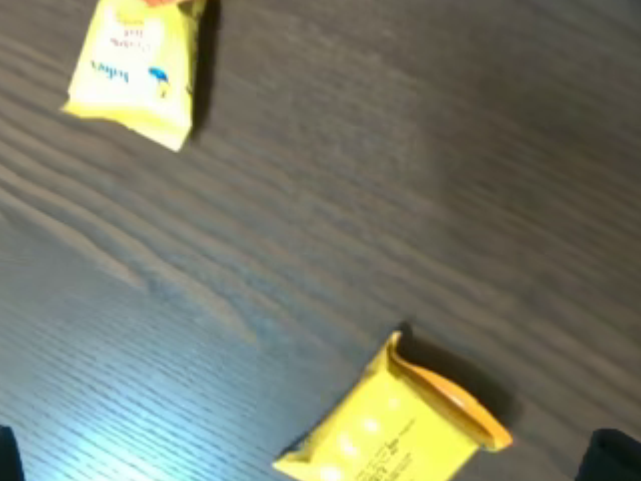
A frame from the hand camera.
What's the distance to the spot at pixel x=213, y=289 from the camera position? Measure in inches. 11.6
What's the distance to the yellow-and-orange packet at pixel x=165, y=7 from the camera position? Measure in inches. 10.7
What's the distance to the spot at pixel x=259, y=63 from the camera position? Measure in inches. 11.9
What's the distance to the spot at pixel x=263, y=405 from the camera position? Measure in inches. 11.4
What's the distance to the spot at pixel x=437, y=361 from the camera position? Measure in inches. 11.3
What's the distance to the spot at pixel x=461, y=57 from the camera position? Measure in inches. 11.7
